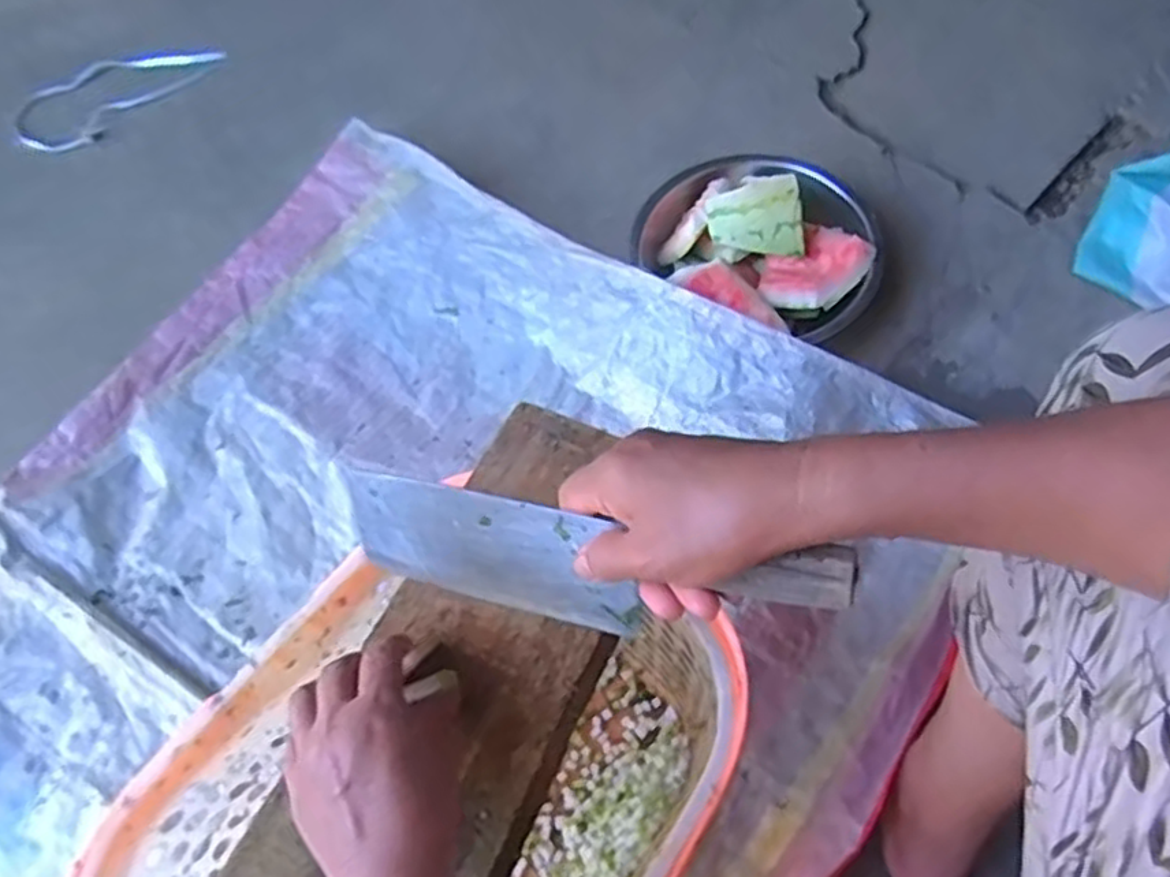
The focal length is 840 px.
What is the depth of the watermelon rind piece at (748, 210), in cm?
88.4
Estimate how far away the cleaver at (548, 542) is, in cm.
41.8
